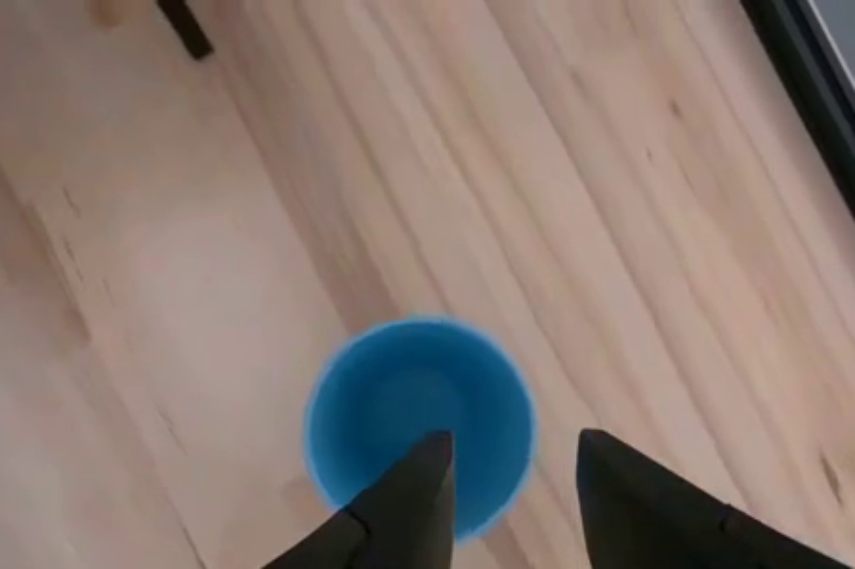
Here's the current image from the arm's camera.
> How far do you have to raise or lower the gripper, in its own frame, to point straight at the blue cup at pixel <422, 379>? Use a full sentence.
The TCP, moving up or down in gripper coordinates to center on the blue cup at pixel <422, 379>, needs to go 6.8 cm down.
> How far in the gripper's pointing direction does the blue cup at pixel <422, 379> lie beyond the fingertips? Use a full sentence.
Along the gripper's pointing direction, the blue cup at pixel <422, 379> lies ahead of the fingertips by 18.8 cm.
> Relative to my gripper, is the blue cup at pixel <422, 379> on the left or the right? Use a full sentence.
Relative to the gripper, the blue cup at pixel <422, 379> is on the left.
